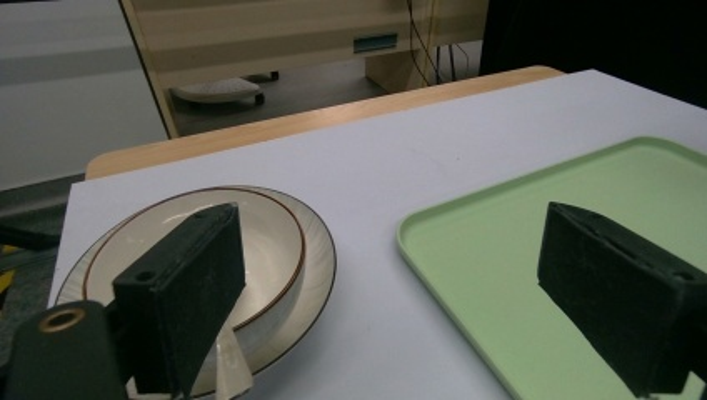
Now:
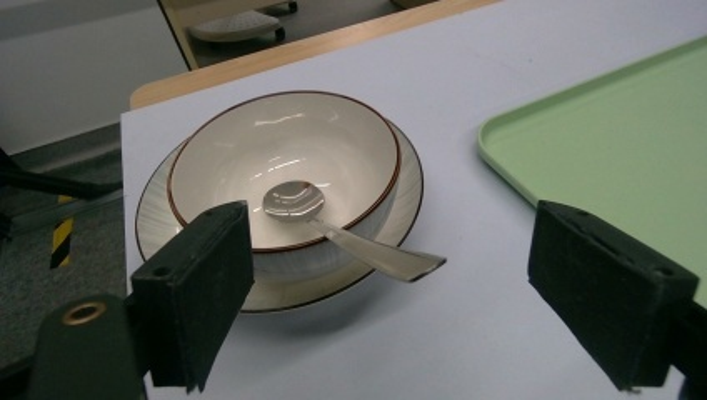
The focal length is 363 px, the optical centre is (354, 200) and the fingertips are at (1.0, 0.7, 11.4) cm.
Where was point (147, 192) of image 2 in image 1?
[75, 271]
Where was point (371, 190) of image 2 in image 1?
[283, 282]
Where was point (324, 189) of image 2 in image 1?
[247, 276]
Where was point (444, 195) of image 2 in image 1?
[360, 286]
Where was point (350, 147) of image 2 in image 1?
[271, 240]
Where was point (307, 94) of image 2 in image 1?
[239, 191]
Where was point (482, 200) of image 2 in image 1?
[394, 293]
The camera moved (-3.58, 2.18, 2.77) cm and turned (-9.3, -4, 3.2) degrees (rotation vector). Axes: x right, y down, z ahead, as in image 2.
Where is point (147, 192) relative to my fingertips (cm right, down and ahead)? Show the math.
In image 1: (75, 271)
Lens distortion: small
Without the rotation = (75, 271) rotated by (9.3, 4, -3.2) degrees = (121, 223)
Shift in y = 223 - 192 = 31 px
Pixels from centre = 223 - 200 = 23 px
Depth = (focal length * move down - pixels from centre * move ahead) / shift = (363 * 2.18 - 23 * 2.77) / 31 = (791.34 - 63.71) / 31 = 727.63 / 31 = 23.5 cm
Right of the camera = (x - centre x) * depth / focal length = (147 - 354) * 23.5 / 363 = -13.4 cm
Down from the camera = (y - centre y) * depth / focal length = (192 - 200) * 23.5 / 363 = -0.5 cm
From the fingertips = (right, down, depth) - fingertips = (-13.4, -0.5, 23.5) - (1.0, 0.7, 11.4) = (-14.4, -1.2, 12.1) cm
Would the fingertips close on that exact spot? no
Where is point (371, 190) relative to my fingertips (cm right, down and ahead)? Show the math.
In image 1: (283, 282)
Lens distortion: small
Without the rotation = (283, 282) rotated by (9.3, 4, -3.2) degrees = (313, 224)
Shift in x = 313 - 371 = -58 px
Pixels from centre = 313 - 354 = -41 px
Depth = (focal length * move right - pixels from centre * move ahead) / shift = (363 * (-3.58) - (-41) * 2.77) / (-58) = (-1299.54 - (-113.57)) / (-58) = -1185.97 / (-58) = 20.4 cm
Right of the camera = (x - centre x) * depth / focal length = (371 - 354) * 20.4 / 363 = 1.0 cm
Down from the camera = (y - centre y) * depth / focal length = (190 - 200) * 20.4 / 363 = -0.6 cm
From the fingertips = (right, down, depth) - fingertips = (1.0, -0.6, 20.4) - (1.0, 0.7, 11.4) = (0.0, -1.3, 9.0) cm
Would the fingertips close on that exact spot? no
